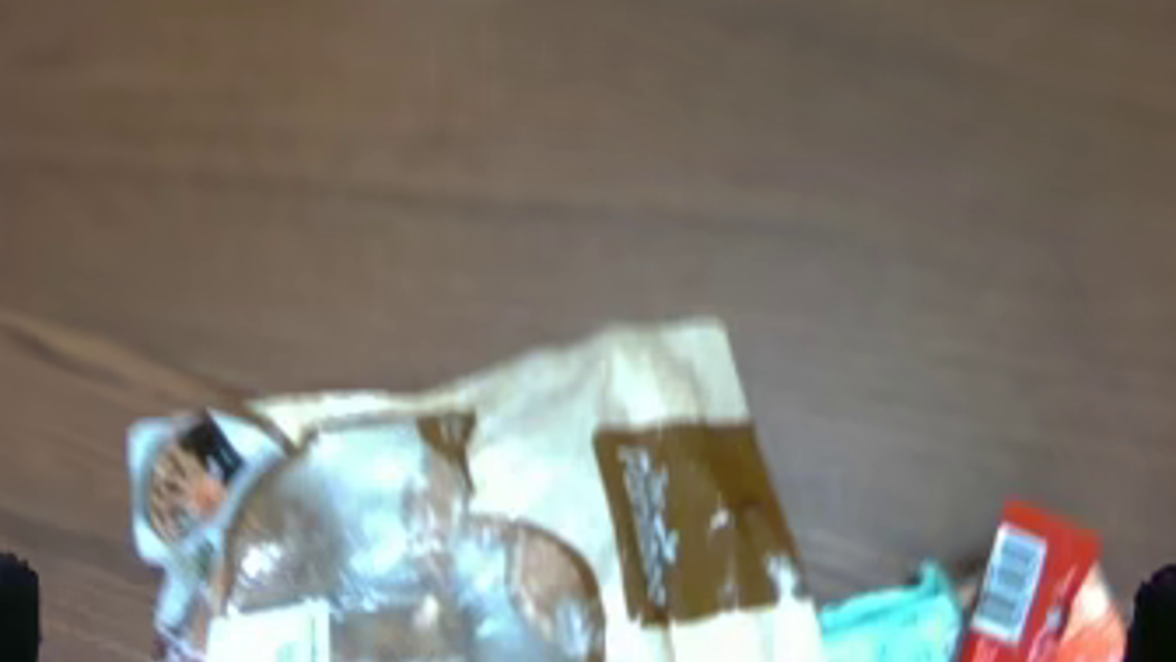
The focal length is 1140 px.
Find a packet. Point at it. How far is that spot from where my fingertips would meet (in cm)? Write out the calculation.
Where the fingertips would meet: at (586, 619), depth ≈ 9.5 cm
Packet: at (477, 562), depth ≈ 39.3 cm
Forward = object depth - fingertip depth = 39.3 - 9.5 = 29.8 cm
Right of the fingertips ≈ -3.8 cm
Down from the fingertips ≈ 9.0 cm
Distance = sqrt(forward^2 + right^2 + down^2) = sqrt(29.8^2 + (-3.8)^2 + 9.0^2) = 31.4 cm
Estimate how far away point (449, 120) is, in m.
0.49
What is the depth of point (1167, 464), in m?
0.42
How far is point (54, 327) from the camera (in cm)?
45.9
